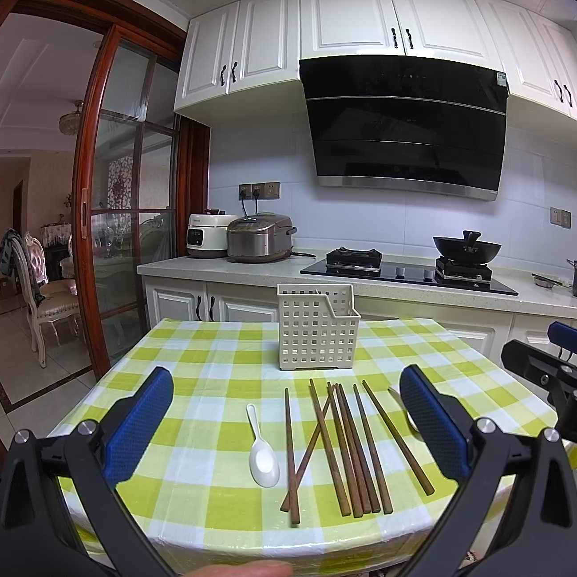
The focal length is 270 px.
the green checked tablecloth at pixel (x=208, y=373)/the wok farther from lens = The wok.
the cream perforated utensil basket breadth = 14.4 cm.
farther from camera (the white ceramic spoon vs the cream perforated utensil basket) = The cream perforated utensil basket.
